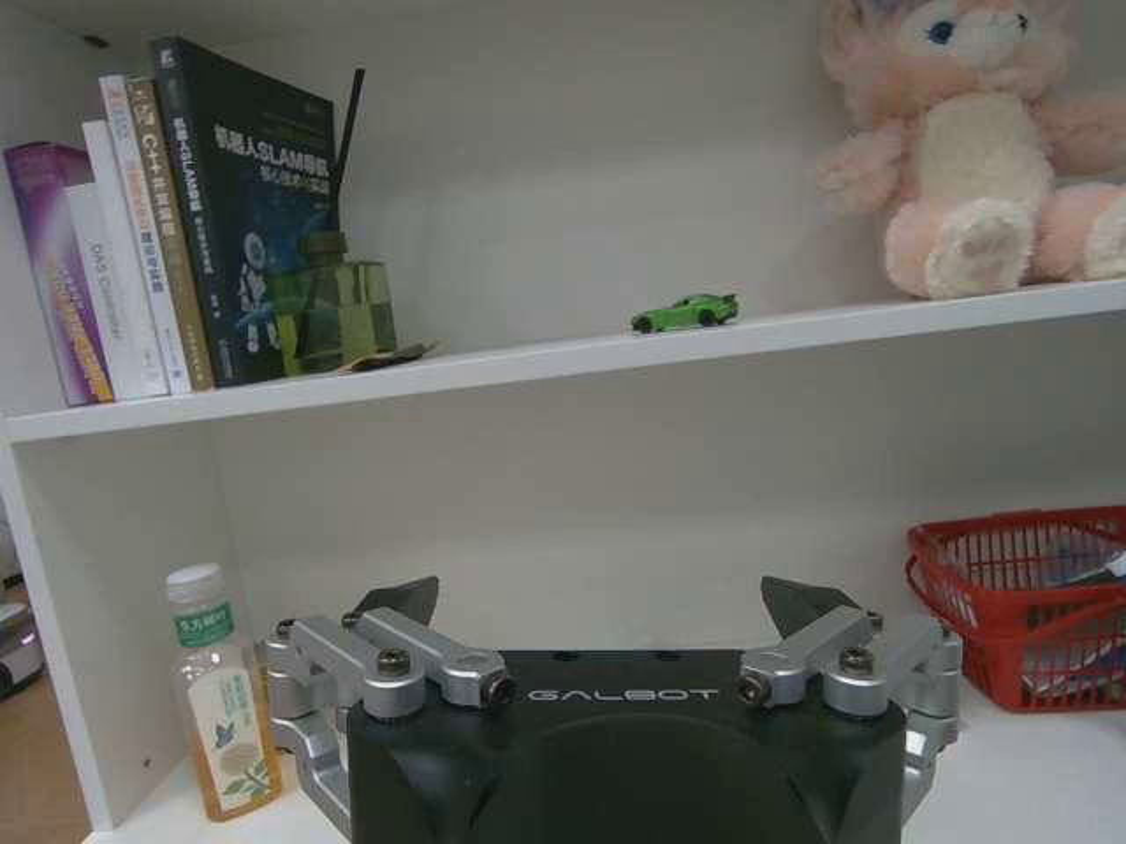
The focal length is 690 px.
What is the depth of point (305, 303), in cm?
58.9
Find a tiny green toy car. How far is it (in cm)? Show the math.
Location: (683, 312)
Edges: (633, 319), (739, 306)
Apparent size = √((739 - 633)² + (319 - 306)²) = 107 px
Real size ≈ 8.0 cm
Depth = focal length · real size / apparent size = 690 · 8.0 / 107 = 51.6 cm
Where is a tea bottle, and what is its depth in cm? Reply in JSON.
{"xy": [217, 690], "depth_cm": 54.5}
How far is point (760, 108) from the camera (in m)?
0.645
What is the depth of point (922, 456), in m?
0.690
